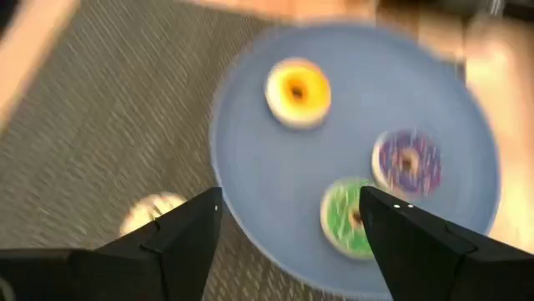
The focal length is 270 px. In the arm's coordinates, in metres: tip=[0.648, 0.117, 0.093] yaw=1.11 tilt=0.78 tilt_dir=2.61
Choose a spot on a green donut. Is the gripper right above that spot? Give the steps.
Green donut: at (342, 225)
Spot straight below the gripper: (279, 225)
Error right in the picture ≈ 0.037 m
Error up in the picture ≈ 0.000 m
Picture right, in the arm's axes = (cos(yaw), sin(yaw)) = (cos(1.11), sin(1.11)) = (0.445, 0.896)
Picture up, in the arm's axes = (-sin(yaw), cos(yaw)) = (-0.896, 0.445)
Move = error right × picture right + error up × picture up = 0.037 × (0.445, 0.896) + 0.000 × (-0.896, 0.445) = (0.016, 0.033) m
Target = tip + move = (0.648, 0.117) + (0.016, 0.033) = (0.664, 0.150) m
Length of the move = √(0.016² + 0.033²) = 0.037 m
Lined up (within 0.02 m)? 0.037 ≥ 0.02, so no
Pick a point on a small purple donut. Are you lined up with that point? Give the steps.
Small purple donut: at (406, 154)
Spot straight below the gripper: (279, 225)
Error right in the picture ≈ 0.083 m
Error up in the picture ≈ 0.044 m
Picture right, in the arm's axes = (cos(yaw), sin(yaw)) = (cos(1.11), sin(1.11)) = (0.445, 0.896)
Picture up, in the arm's axes = (-sin(yaw), cos(yaw)) = (-0.896, 0.445)
Move = error right × picture right + error up × picture up = 0.083 × (0.445, 0.896) + 0.044 × (-0.896, 0.445) = (-0.002, 0.094) m
Target = tip + move = (0.648, 0.117) + (-0.002, 0.094) = (0.646, 0.211) m
Length of the move = √((-0.002)² + 0.094²) = 0.094 m
Lined up (within 0.02 m)? 0.094 ≥ 0.02, so no
